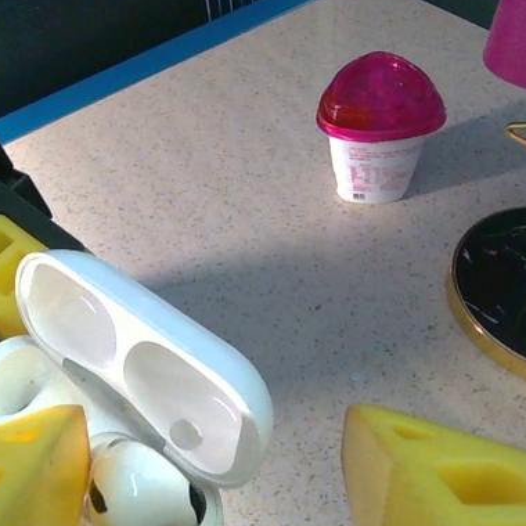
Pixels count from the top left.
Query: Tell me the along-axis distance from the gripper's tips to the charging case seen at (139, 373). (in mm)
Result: 9 millimeters.
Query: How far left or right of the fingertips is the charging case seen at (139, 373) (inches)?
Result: Left by 0.5 inches.
